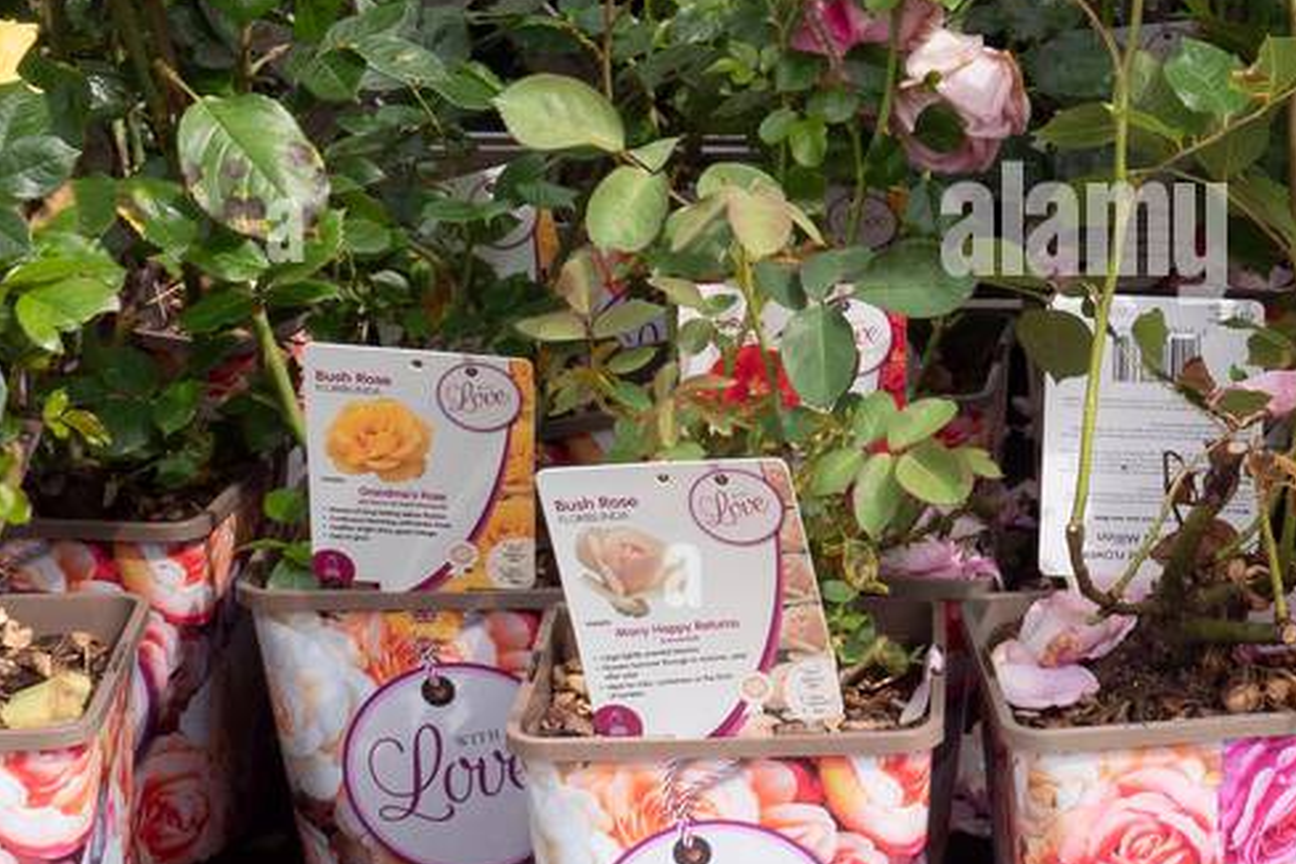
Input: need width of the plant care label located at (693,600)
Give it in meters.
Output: 0.11 m
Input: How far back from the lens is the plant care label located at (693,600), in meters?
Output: 1.79 m
